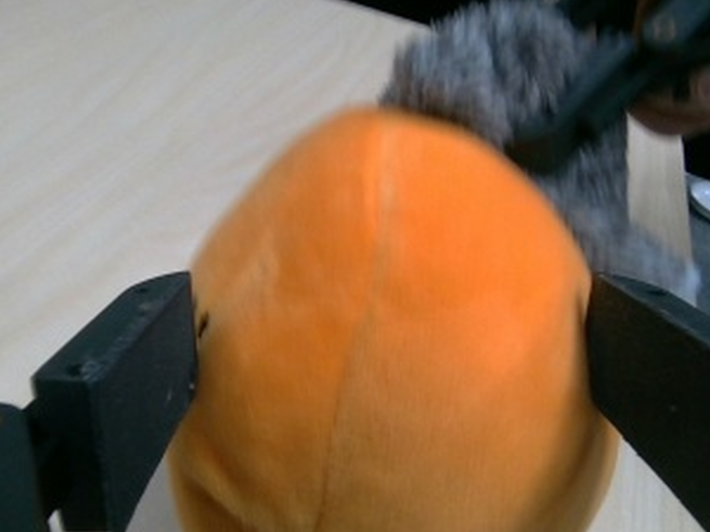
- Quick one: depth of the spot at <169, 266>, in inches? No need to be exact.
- 9 in
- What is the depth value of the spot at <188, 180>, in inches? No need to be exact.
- 11 in
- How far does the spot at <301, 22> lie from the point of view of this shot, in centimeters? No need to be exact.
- 42 cm
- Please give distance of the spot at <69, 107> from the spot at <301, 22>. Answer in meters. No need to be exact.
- 0.21 m
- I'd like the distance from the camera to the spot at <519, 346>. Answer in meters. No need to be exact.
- 0.09 m
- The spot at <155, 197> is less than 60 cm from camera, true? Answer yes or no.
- yes
